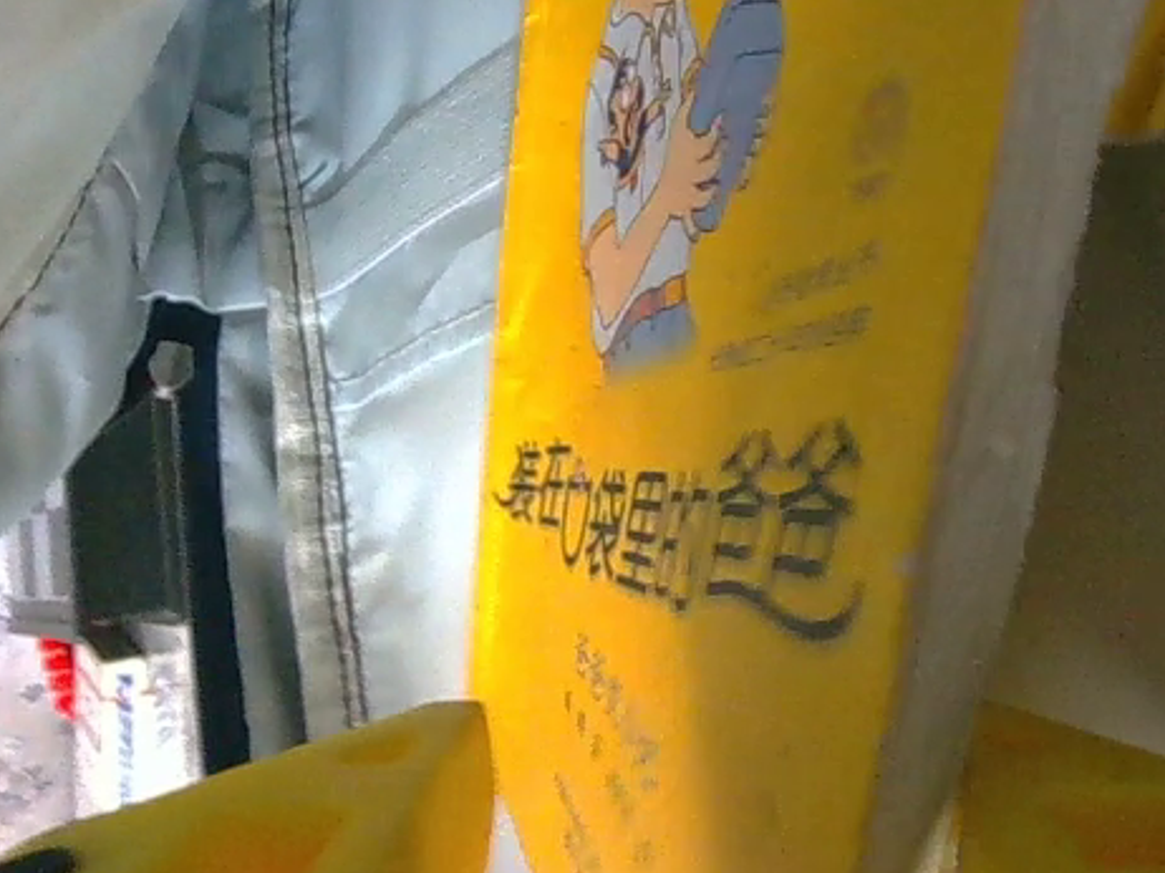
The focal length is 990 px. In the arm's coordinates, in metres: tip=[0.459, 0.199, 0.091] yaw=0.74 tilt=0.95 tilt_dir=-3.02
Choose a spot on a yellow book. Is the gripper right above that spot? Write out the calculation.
Yellow book: at (835, 16)
Where the gripper would land: (695, 745)
Gap right in the image ≈ 0.020 m
Gap up in the image ≈ 0.065 m
Image right, in the arm's axes = (cos(yaw), sin(yaw)) = (cos(0.74), sin(0.74)) = (0.738, 0.674)
Image up, in the arm's axes = (-sin(yaw), cos(yaw)) = (-0.674, 0.738)
Move = gap right × image right + gap up × image up = 0.020 × (0.738, 0.674) + 0.065 × (-0.674, 0.738) = (-0.029, 0.061) m
Target = tip + move = (0.459, 0.199) + (-0.029, 0.061) = (0.430, 0.260) m
Length of the move = √((-0.029)² + 0.061²) = 0.068 m
Lined up (within 0.02 m)? 0.068 ≥ 0.02, so no
